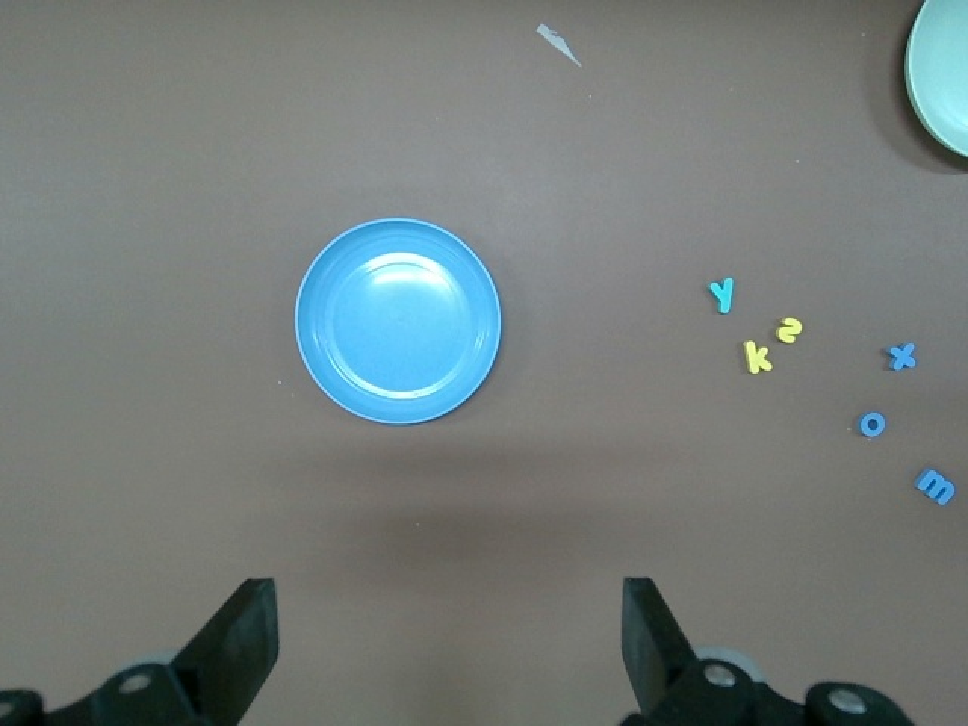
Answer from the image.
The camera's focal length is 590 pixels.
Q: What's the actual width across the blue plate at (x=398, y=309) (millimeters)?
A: Close to 198 mm.
